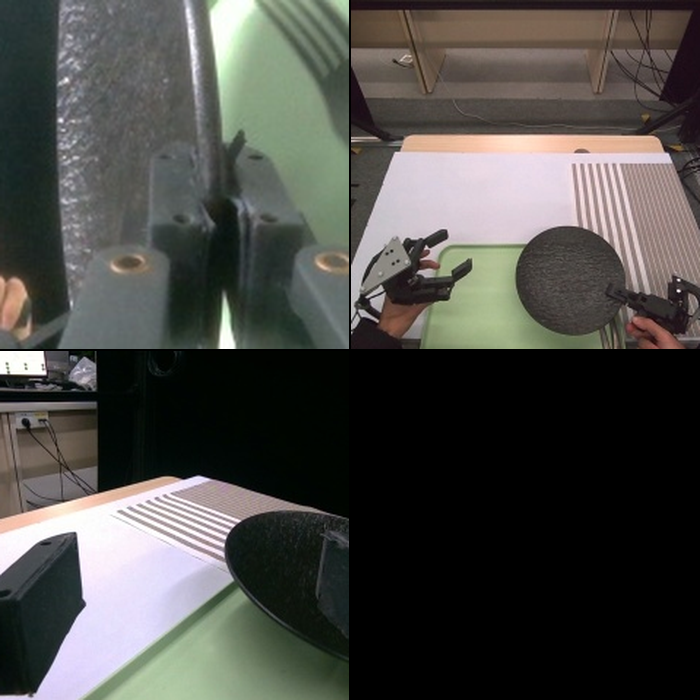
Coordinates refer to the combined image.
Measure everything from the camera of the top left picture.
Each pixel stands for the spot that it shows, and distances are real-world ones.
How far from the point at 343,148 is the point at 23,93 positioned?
140.0 centimetres

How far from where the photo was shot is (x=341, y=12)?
0.16 metres

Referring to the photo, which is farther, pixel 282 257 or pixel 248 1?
pixel 248 1

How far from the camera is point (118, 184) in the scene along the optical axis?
0.19 m

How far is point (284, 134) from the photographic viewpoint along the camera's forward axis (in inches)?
7.57

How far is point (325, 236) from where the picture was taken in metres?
0.17

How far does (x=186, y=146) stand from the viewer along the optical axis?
0.400 feet

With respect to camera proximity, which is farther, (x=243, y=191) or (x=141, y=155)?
(x=141, y=155)

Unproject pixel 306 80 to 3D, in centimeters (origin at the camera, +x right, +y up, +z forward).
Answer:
(4.8, 3.4, 17.9)

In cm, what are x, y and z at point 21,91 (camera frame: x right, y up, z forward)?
(-45.5, 24.7, 144.4)

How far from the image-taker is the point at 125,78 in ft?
0.58

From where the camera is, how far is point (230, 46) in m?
0.24

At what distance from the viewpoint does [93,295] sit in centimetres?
6.3

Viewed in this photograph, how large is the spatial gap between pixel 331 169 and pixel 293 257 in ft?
0.32

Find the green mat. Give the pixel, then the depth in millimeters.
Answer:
(250, 105), 219 millimeters

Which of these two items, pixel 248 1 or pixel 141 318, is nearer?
pixel 141 318

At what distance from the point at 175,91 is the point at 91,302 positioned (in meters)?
0.08

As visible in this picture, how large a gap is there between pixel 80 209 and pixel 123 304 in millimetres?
174
